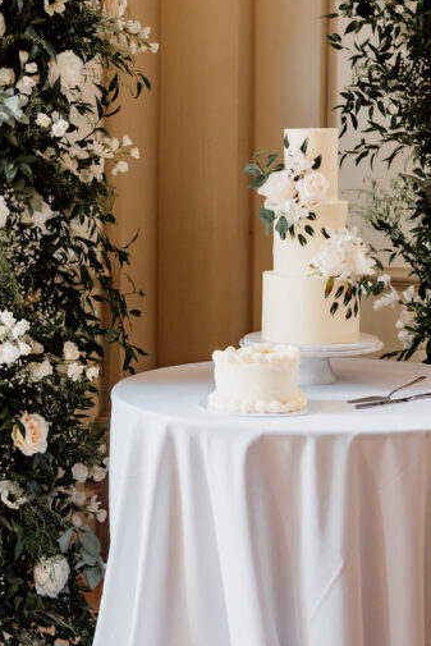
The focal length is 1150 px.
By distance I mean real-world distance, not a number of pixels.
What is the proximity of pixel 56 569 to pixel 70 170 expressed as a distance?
926 mm

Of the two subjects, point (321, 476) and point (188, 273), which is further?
point (188, 273)

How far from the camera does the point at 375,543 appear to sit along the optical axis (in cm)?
218

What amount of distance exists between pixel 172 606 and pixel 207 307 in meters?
1.72

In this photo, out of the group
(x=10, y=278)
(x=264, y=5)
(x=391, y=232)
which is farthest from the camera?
(x=264, y=5)

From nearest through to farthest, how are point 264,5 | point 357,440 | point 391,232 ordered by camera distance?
point 357,440 < point 391,232 < point 264,5

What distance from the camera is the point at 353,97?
10.4 ft

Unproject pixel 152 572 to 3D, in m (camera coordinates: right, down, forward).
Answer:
(-0.13, 0.50, 2.37)

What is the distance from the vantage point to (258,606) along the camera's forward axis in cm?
220

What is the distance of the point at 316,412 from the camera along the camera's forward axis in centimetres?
234

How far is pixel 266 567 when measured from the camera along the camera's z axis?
86.6 inches

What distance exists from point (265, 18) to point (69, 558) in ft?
6.47

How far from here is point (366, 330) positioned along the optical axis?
3783 mm

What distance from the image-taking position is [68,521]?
2.84 metres

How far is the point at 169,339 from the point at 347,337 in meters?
1.59

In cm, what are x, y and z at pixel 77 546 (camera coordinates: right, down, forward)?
(-33, 54, 285)

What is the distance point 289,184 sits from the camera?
250cm

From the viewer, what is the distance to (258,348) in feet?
8.05

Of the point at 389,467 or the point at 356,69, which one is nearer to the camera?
the point at 389,467

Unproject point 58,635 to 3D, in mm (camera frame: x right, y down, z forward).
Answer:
(-386, 763, 2911)

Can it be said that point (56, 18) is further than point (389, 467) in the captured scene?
Yes

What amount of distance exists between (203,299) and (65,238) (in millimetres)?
1301

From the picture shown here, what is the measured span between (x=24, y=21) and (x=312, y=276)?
857 millimetres
